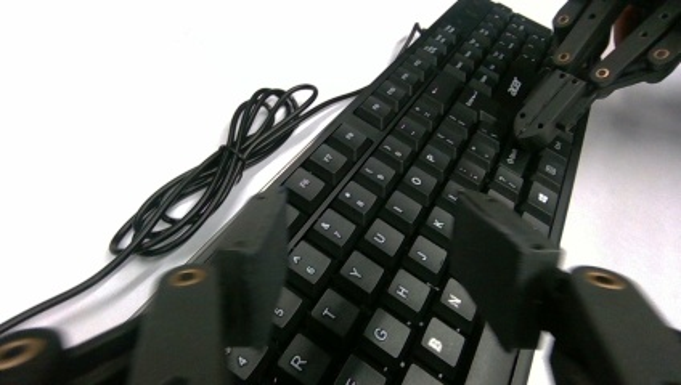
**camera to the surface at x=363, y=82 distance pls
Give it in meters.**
Approximately 0.236 m.

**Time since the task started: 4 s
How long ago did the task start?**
The task started 4 seconds ago.

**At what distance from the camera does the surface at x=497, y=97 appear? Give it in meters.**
Approximately 0.226 m.

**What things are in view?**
A keyboard, a coiled cable and robot grippers

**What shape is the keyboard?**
A long rectangle

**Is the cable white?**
No, the cable is black.

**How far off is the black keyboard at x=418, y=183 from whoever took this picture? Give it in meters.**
Approximately 0.167 m.

